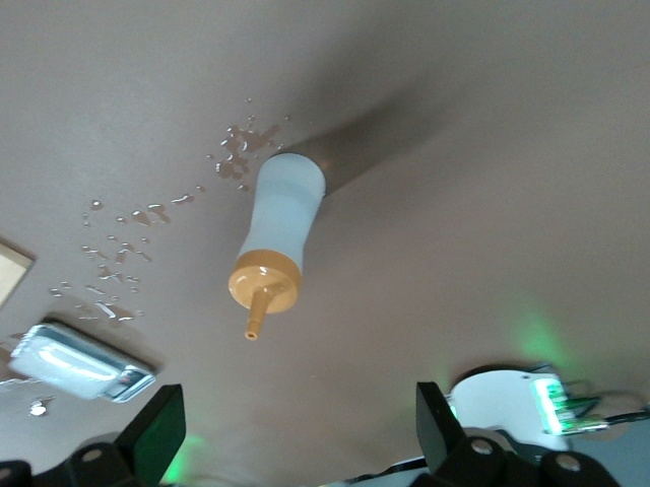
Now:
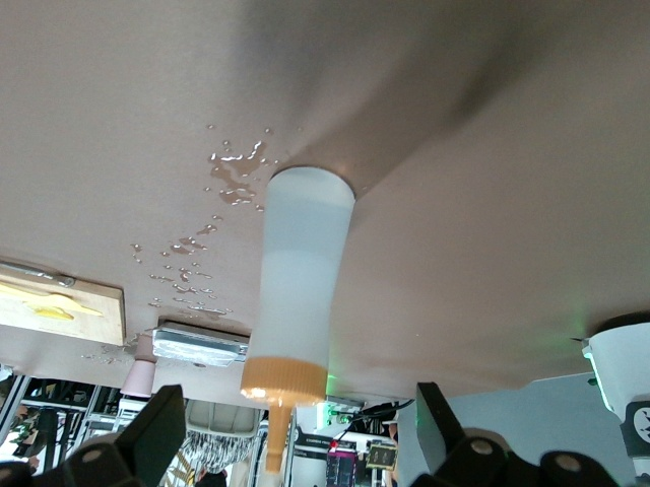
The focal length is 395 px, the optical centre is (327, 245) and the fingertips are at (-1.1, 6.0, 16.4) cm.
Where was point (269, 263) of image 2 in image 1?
[268, 201]
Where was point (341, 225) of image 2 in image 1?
[313, 207]
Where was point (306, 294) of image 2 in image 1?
[295, 224]
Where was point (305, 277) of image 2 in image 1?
[295, 215]
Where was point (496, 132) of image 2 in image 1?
[431, 162]
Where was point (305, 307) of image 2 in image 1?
[294, 231]
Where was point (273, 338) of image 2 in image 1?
[266, 241]
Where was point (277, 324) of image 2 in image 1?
[274, 234]
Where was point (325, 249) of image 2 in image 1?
[307, 208]
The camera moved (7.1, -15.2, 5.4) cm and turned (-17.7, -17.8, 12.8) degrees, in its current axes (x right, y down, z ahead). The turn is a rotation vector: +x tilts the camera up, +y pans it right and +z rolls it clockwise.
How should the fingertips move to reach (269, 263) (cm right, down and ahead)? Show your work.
In image 1: (268, 201)
Lens distortion: small
With the camera's turn undone = (268, 201) rotated by (17.7, 17.8, -12.8) degrees = (368, 71)
Shift in y = 71 − 263 = -192 px
Pixels from centre = 71 − 245 = -174 px
Depth = (focal length × move down − pixels from centre × move ahead) ÷ shift = (395 × (-15.2) − (-174) × 5.4) ÷ (-192) = (-6004 − (-939.6)) ÷ (-192) = -5064.4 ÷ (-192) = 26.4 cm
Right of the camera = (x − centre x) × depth ÷ focal length = (269 − 327) × 26.4 ÷ 395 = -3.9 cm
Down from the camera = (y − centre y) × depth ÷ focal length = (263 − 245) × 26.4 ÷ 395 = 1.2 cm
From the fingertips = (right, down, depth) − fingertips = (-3.9, 1.2, 26.4) − (-1.1, 6.0, 16.4) = (-2.8, -4.8, 10.0) cm
Would closing now pinch that exact spot? no
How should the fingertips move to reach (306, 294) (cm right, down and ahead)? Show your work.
In image 1: (295, 224)
Lens distortion: small
With the camera's turn undone = (295, 224) rotated by (17.7, 17.8, -12.8) degrees = (402, 87)
Shift in y = 87 − 294 = -207 px
Pixels from centre = 87 − 245 = -158 px
Depth = (focal length × move down − pixels from centre × move ahead) ÷ shift = (395 × (-15.2) − (-158) × 5.4) ÷ (-207) = (-6004 − (-853.2)) ÷ (-207) = -5150.8 ÷ (-207) = 24.9 cm
Right of the camera = (x − centre x) × depth ÷ focal length = (306 − 327) × 24.9 ÷ 395 = -1.3 cm
Down from the camera = (y − centre y) × depth ÷ focal length = (294 − 245) × 24.9 ÷ 395 = 3.1 cm
From the fingertips = (right, down, depth) − fingertips = (-1.3, 3.1, 24.9) − (-1.1, 6.0, 16.4) = (-0.2, -2.9, 8.5) cm
Would closing now pinch that exact spot? no
